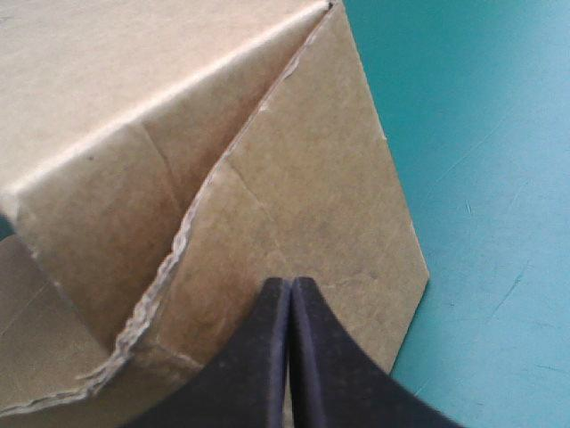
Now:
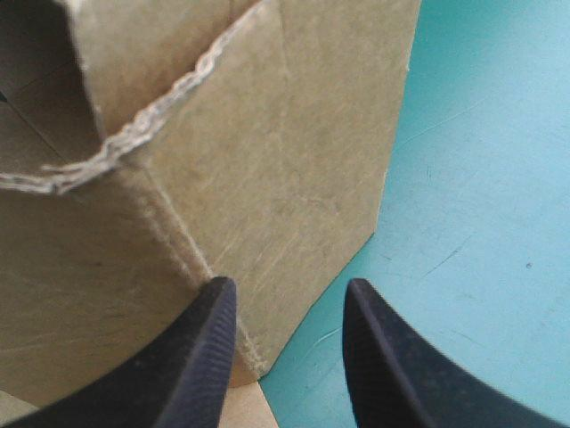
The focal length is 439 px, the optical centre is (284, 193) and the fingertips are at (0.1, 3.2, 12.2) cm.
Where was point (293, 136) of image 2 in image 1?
[292, 244]
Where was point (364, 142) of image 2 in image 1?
[372, 212]
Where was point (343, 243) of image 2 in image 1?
[397, 303]
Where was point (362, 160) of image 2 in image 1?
[378, 227]
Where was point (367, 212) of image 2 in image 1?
[410, 266]
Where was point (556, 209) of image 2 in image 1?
out of view
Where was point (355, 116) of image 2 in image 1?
[350, 198]
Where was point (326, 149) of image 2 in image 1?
[333, 237]
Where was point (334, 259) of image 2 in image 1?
[394, 321]
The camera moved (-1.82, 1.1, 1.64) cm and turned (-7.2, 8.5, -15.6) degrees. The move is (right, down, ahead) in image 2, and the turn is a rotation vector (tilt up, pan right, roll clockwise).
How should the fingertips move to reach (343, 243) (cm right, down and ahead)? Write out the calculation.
In image 1: (397, 303)
Lens distortion: small
Without the rotation = (397, 303) rotated by (7.2, -8.5, 15.6) degrees = (304, 261)
Parallax in x = 304 - 343 = -39 px
Pixels from centre = 304 - 284 = 20 px
Depth = (focal length * move right - pixels from centre * move ahead) / parallax = (439 * (-1.82) - 20 * 1.64) / (-39) = (-798.98 - 32.8) / (-39) = -831.78 / (-39) = 21.3 cm
Right of the camera = (x - centre x) * depth / focal length = (343 - 284) * 21.3 / 439 = 2.9 cm
Down from the camera = (y - centre y) * depth / focal length = (243 - 193) * 21.3 / 439 = 2.4 cm
From the fingertips = (right, down, depth) - fingertips = (2.9, 2.4, 21.3) - (0.1, 3.2, 12.2) = (2.8, -0.8, 9.1) cm
Between the fingers? no
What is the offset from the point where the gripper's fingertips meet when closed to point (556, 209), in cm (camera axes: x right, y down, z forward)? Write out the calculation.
In image 1: out of view, so can't triangulate
Depth by eye: about 25.5 cm
Right of the camera: about 15.6 cm
Down from the camera: about 1.0 cm
From the fingertips = (right, down, depth) - fingertips = (15.6, 1.0, 25.5) - (0.1, 3.2, 12.2) = (15.5, -2.2, 13.3) cm
Between the fingers? no
